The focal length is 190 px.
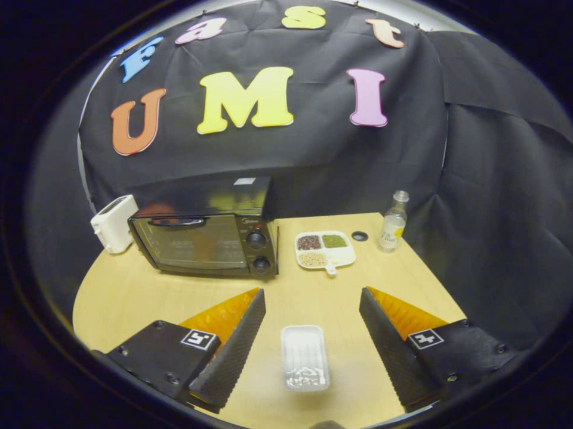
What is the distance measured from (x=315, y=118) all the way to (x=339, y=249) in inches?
21.30

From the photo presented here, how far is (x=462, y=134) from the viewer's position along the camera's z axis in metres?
0.490

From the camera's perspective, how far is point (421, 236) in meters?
0.847

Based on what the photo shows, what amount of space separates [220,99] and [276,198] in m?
0.517

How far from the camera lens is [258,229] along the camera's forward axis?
13.85 inches

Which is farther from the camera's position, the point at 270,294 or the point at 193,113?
the point at 193,113

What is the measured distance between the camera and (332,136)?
659 millimetres

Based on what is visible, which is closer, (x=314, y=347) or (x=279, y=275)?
(x=314, y=347)

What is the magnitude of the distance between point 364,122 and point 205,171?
65.2 cm

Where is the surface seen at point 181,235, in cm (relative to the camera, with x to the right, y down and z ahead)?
(-22.8, 4.9, 36.8)

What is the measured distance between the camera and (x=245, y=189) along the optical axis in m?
0.456

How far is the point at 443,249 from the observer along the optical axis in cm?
70.0

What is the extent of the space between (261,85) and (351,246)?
0.723 metres

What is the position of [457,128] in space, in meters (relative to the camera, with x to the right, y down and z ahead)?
(0.746, -0.467, 0.507)

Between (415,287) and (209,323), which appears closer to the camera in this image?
(209,323)

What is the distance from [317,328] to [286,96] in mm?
804

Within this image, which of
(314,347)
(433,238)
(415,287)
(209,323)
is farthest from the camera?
(433,238)

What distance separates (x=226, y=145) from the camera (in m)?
0.654

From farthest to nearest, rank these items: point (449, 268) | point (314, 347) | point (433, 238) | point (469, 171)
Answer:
point (433, 238)
point (449, 268)
point (469, 171)
point (314, 347)

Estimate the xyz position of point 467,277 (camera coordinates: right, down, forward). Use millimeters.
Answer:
(816, 339, 534)

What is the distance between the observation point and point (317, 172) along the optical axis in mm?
728

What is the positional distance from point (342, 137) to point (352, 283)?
591 mm

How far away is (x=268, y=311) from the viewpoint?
1.133ft
